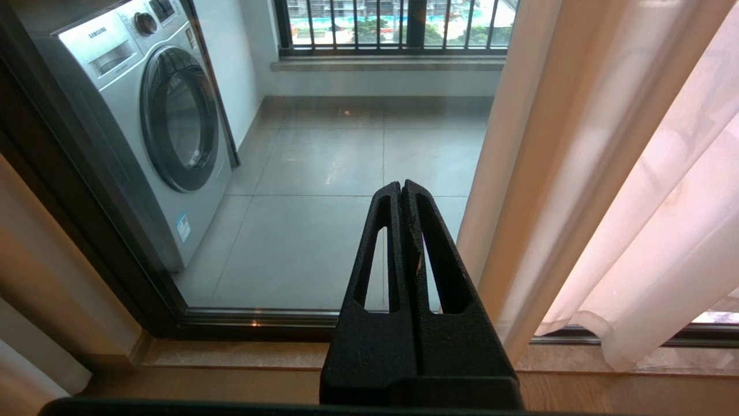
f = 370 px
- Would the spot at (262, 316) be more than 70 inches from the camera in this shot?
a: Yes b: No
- b
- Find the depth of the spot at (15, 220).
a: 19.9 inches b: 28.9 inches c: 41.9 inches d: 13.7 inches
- b
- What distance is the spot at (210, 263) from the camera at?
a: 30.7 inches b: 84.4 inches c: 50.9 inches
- c
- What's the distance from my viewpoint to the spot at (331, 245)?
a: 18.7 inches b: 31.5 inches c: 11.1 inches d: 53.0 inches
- d
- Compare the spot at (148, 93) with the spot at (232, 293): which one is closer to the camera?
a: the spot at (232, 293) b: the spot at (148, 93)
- b
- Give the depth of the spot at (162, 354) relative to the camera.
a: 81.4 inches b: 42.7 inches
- b
